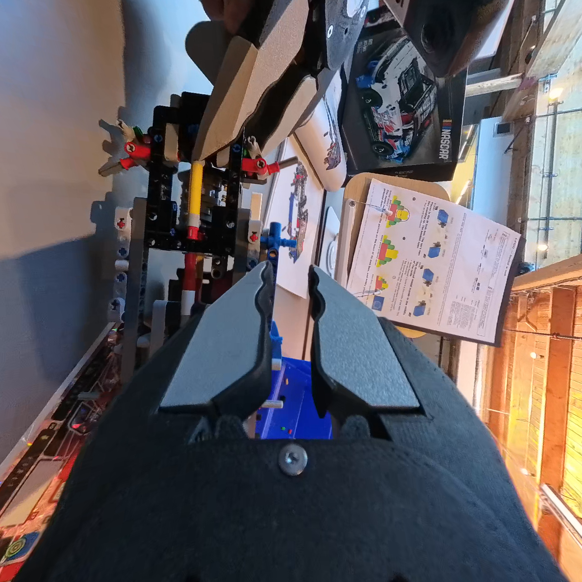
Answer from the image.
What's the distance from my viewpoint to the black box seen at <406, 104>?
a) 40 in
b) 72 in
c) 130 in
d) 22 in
d
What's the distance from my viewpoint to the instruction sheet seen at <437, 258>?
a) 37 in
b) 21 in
b
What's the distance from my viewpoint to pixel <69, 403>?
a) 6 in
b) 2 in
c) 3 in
a
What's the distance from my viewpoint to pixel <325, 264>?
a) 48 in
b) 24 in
b
